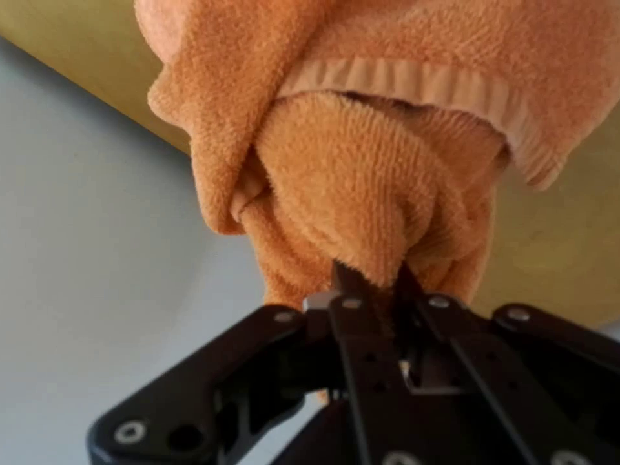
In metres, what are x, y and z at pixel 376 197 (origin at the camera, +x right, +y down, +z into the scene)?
(0.019, -0.010, 0.140)

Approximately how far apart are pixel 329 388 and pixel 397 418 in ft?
0.15

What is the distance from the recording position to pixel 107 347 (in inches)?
18.32

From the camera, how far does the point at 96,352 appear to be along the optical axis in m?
0.46

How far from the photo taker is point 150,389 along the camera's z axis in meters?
0.09

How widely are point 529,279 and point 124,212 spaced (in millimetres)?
462

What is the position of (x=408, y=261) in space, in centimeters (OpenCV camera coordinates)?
(3.3, 1.0, 16.1)

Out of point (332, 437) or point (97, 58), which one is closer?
point (332, 437)

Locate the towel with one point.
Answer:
(352, 174)

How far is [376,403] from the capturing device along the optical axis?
0.08 metres

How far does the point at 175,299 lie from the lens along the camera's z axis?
0.50 metres

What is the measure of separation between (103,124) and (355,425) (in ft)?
1.66

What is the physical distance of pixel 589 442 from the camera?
0.247ft

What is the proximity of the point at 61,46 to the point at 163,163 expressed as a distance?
0.491ft

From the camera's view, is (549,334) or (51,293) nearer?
(549,334)

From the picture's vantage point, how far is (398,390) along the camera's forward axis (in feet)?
0.29

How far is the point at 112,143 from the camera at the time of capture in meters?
0.50

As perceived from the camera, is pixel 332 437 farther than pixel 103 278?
No
